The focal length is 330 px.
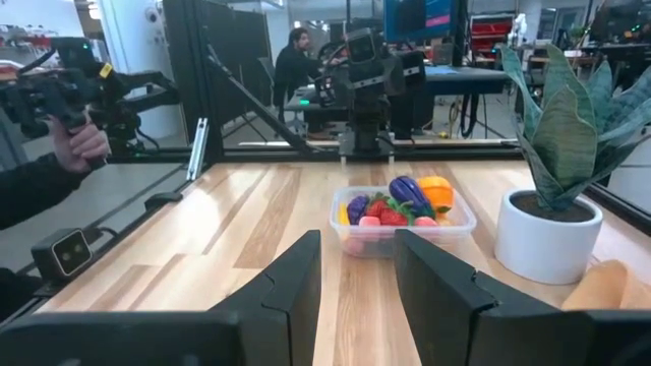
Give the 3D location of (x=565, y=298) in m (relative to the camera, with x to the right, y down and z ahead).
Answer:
(0.245, 0.117, 0.336)

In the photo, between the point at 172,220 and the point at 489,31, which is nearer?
the point at 172,220

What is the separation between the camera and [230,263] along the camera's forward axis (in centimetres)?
41.4

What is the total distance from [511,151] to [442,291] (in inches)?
30.73

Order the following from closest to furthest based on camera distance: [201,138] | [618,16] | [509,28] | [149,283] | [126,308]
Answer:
[126,308]
[149,283]
[201,138]
[618,16]
[509,28]

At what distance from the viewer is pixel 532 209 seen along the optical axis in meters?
0.37

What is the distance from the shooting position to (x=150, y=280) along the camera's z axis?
389mm

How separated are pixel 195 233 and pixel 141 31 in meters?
4.02

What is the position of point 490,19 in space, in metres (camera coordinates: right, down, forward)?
(2.548, -2.572, 5.104)

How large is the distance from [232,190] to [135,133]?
1.230ft

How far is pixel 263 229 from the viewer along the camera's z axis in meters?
0.49

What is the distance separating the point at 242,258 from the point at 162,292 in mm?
98

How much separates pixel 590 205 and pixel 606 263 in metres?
0.06

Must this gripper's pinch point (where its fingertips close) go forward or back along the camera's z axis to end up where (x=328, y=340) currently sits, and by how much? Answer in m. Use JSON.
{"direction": "forward", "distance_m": 0.191}

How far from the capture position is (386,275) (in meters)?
0.38

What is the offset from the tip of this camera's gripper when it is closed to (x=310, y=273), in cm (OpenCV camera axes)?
(-1.4, 0.2, -3.2)

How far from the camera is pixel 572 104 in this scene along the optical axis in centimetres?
30.2

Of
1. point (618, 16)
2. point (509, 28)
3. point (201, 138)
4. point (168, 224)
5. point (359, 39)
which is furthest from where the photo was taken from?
point (509, 28)

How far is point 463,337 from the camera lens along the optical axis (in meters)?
0.06

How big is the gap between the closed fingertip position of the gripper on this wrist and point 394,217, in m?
0.29

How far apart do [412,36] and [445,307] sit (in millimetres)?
1257

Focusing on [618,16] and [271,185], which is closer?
[271,185]

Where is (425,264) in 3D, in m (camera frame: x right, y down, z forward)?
(0.024, 0.019, 0.079)

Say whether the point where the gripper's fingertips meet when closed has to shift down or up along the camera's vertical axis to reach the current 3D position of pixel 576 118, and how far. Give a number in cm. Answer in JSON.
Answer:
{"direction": "up", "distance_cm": 8.0}

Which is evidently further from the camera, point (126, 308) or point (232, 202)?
point (232, 202)

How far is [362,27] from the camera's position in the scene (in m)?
0.56

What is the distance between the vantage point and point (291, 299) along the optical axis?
62 millimetres
